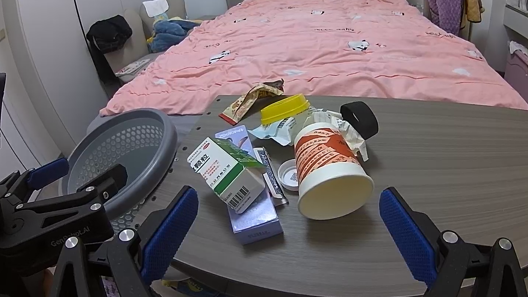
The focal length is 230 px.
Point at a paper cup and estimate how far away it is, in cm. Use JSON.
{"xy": [335, 186], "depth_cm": 17.7}
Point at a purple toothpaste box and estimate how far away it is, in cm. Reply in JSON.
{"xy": [259, 223], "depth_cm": 18.7}
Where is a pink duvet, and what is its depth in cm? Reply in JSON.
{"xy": [293, 38], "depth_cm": 93.5}
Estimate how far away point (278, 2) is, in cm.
181.1
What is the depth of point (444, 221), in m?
0.185
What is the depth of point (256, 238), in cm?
19.7
